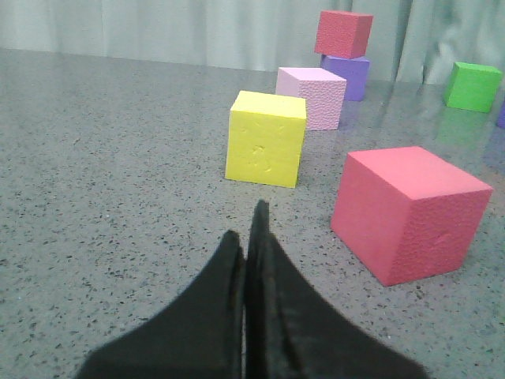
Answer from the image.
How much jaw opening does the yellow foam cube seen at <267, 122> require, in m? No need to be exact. Approximately 0.06 metres
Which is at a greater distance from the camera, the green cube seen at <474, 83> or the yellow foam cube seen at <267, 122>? The green cube
